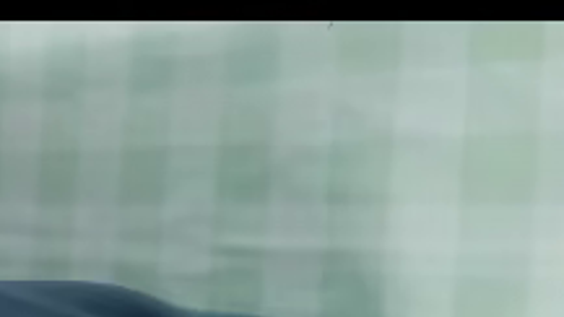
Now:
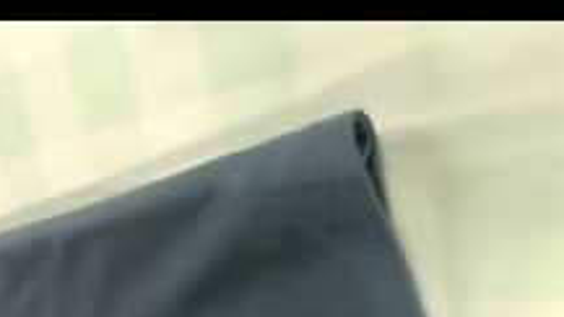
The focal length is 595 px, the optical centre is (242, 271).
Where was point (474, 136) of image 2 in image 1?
[482, 256]
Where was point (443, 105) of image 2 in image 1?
[468, 237]
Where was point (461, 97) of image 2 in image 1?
[479, 235]
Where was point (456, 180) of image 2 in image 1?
[467, 278]
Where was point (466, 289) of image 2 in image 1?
out of view
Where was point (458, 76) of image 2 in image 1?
[479, 225]
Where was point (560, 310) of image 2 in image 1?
out of view
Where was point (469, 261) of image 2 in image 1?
out of view
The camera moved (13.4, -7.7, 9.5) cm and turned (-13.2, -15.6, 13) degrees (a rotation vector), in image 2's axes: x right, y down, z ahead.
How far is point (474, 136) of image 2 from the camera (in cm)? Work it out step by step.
Match in image 1: (482, 256)
Lens distortion: small
Corrected for the turn = (482, 256) rotated by (13.2, 15.6, -13) degrees = (687, 13)
Parallax in x = 687 - 474 = 213 px
Pixels from centre = 687 - 242 = 445 px
Depth = (focal length · move right - pixels from centre · move ahead) / parallax = (595 · 13.4 - 445 · 9.5) / 213 = (7973 - 4227.5) / 213 = 3745.5 / 213 = 17.6 cm
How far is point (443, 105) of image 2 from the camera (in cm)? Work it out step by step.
Match in image 1: (468, 237)
Lens distortion: small
Corrected for the turn = (468, 237) rotated by (13.2, 15.6, -13) degrees = (665, -6)
Parallax in x = 665 - 443 = 222 px
Pixels from centre = 665 - 242 = 423 px
Depth = (focal length · move right - pixels from centre · move ahead) / parallax = (595 · 13.4 - 423 · 9.5) / 222 = (7973 - 4018.5) / 222 = 3954.5 / 222 = 17.8 cm
